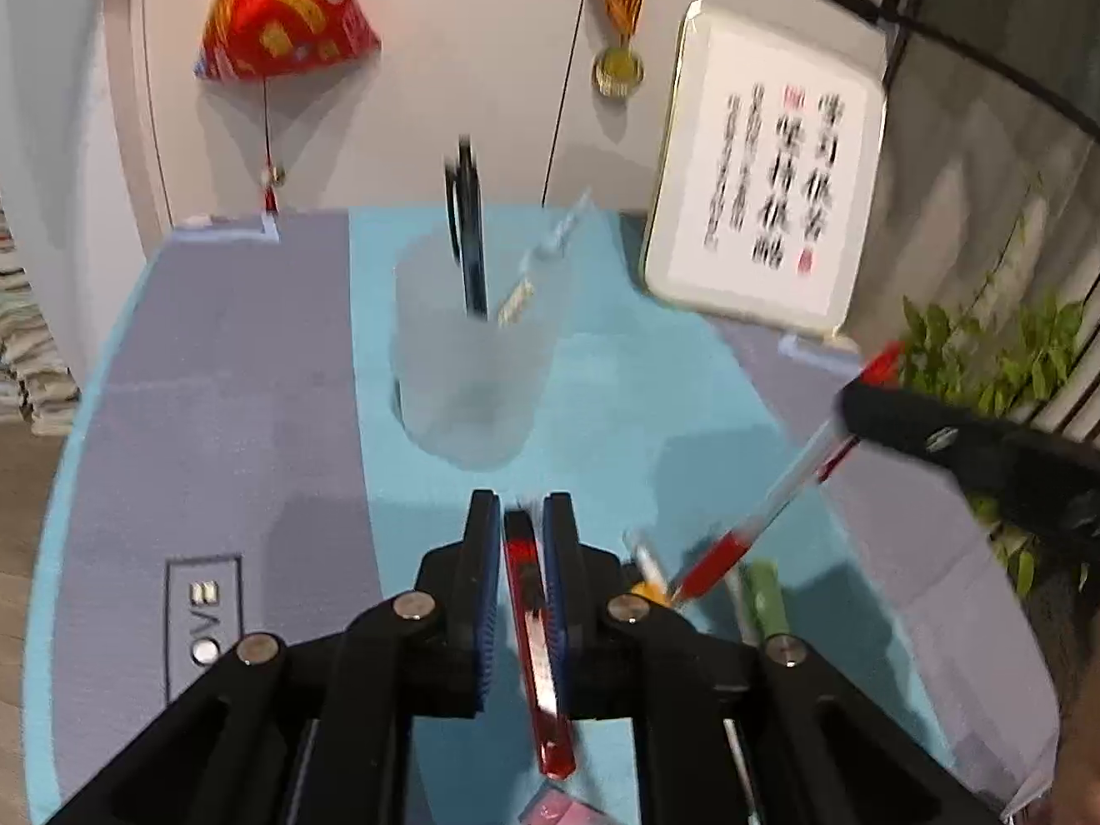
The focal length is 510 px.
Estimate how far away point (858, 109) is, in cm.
31.6
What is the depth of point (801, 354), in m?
0.364
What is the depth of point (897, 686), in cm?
17.9
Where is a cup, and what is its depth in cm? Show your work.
Position in the image: (472, 377)
Endpoints: (396, 335), (550, 362)
Apparent size = √((550 - 396)² + (362 - 335)²) = 156 px
True size ≈ 6.8 cm
Distance from the camera = focal length · true size / apparent size = 510 · 6.8 / 156 = 22.2 cm
